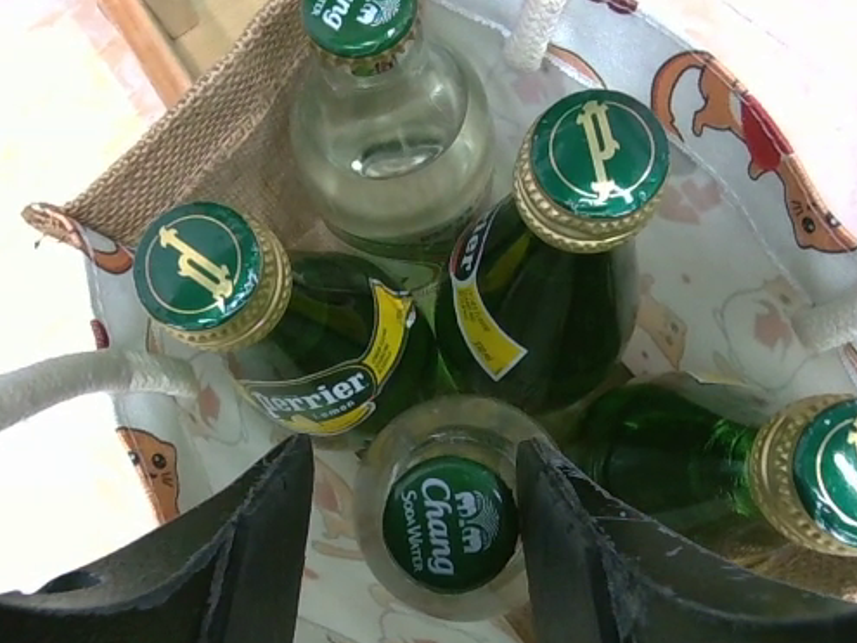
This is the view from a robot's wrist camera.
### Check whether the end effector's approach axis comes within 4.2cm of the Perrier bottle @ (329, 349).
Yes

### Report the distance the bag @ (766, 297) lies ahead of the fingertips along the gripper's heading. Use centimeters.
~5.8cm

### Find the left/right offset of the green bottle @ (838, 475) relative to the tips of the gripper. Use centimeters.
6.8cm right

### How far is the bag @ (766, 297) laterally from where the fingertips are? Use centimeters.
10.0cm right

